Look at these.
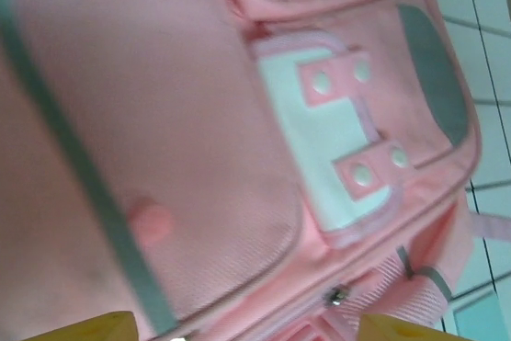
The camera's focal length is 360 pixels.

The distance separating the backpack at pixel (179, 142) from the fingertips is 3.6 in.
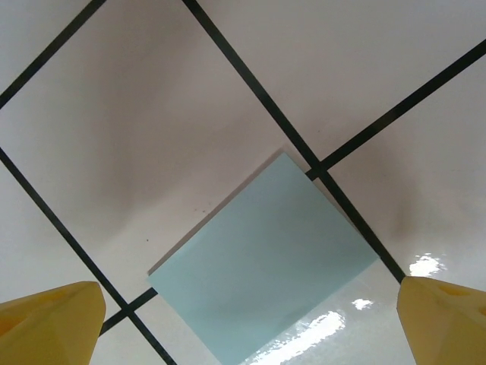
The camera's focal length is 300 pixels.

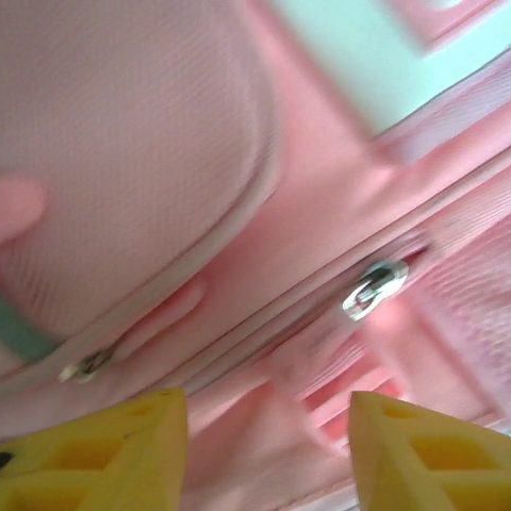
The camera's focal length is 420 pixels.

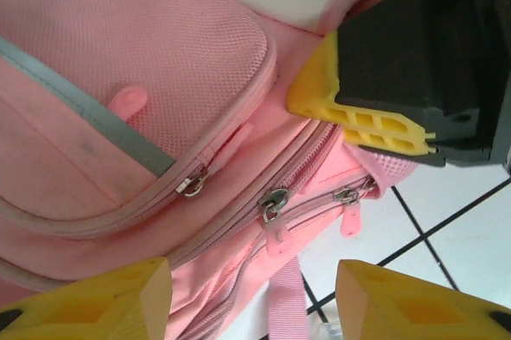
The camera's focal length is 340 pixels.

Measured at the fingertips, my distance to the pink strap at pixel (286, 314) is 6.5 in.
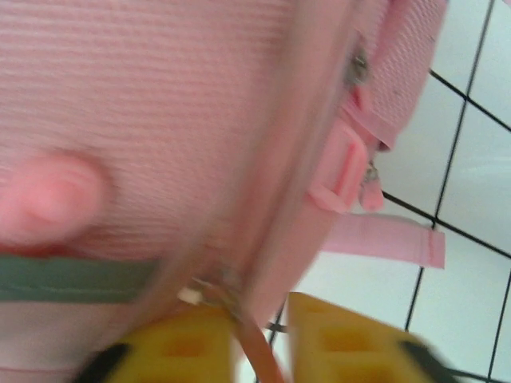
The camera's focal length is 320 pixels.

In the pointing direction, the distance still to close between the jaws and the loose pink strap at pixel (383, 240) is 4.2 in.
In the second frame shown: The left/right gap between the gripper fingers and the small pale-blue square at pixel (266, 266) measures 0.3 in to the right.
